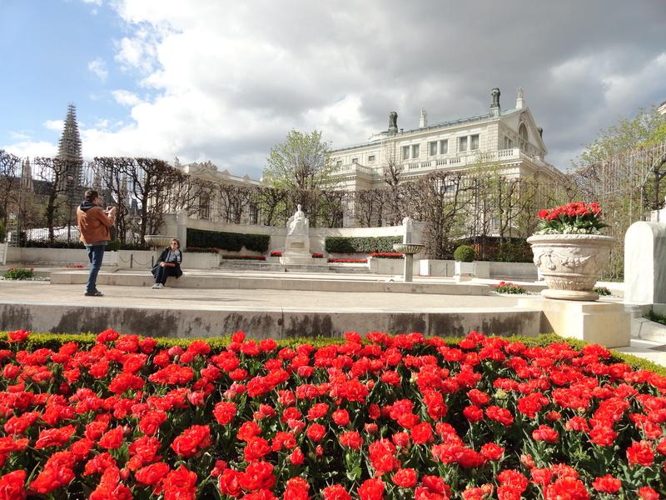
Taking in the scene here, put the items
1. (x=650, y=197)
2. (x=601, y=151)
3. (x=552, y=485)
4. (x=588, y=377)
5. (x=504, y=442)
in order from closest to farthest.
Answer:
(x=552, y=485) < (x=504, y=442) < (x=588, y=377) < (x=650, y=197) < (x=601, y=151)

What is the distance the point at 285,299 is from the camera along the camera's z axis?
7336 millimetres

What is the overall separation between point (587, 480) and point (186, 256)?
2347 centimetres

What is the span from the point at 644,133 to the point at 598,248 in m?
33.5

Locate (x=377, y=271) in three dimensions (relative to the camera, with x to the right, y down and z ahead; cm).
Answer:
(274, 131, 2467)

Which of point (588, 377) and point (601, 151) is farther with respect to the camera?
point (601, 151)

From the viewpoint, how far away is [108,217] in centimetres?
710

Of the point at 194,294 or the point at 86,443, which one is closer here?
the point at 86,443

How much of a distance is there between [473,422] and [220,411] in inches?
59.8

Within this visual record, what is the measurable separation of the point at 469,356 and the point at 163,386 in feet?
7.79

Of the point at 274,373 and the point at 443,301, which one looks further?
the point at 443,301

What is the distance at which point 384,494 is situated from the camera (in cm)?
176

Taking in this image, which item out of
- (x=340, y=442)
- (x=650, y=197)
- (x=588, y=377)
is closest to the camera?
(x=340, y=442)

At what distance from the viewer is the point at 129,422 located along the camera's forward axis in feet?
7.63

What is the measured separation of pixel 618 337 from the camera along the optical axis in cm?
529

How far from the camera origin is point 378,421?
8.76ft

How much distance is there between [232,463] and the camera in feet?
6.59

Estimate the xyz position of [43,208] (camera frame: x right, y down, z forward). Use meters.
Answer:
(-18.51, -2.64, 25.62)

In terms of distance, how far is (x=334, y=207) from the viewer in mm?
34469

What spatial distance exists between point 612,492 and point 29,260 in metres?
25.7

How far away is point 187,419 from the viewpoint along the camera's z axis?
243 cm

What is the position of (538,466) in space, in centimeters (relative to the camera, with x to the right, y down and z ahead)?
(106, 112, 207)

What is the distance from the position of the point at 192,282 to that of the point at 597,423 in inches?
369
